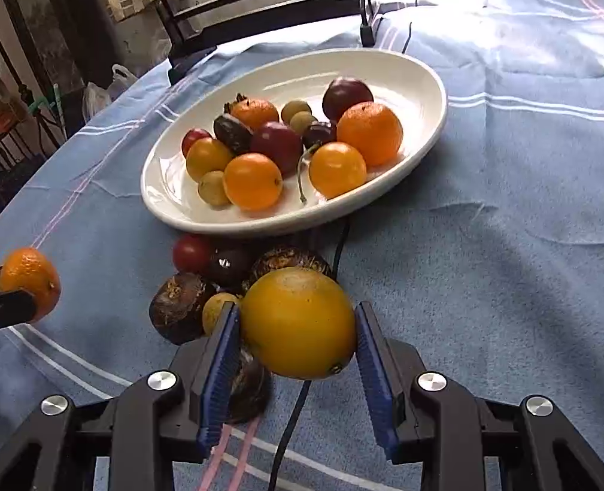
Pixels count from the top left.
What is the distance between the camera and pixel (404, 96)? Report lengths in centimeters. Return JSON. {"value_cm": 28.6}
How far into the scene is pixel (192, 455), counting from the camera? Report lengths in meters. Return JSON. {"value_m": 0.068}
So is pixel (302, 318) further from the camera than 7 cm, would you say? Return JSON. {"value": true}
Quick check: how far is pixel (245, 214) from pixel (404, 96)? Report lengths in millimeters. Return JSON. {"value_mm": 167}
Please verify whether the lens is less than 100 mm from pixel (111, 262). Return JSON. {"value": false}
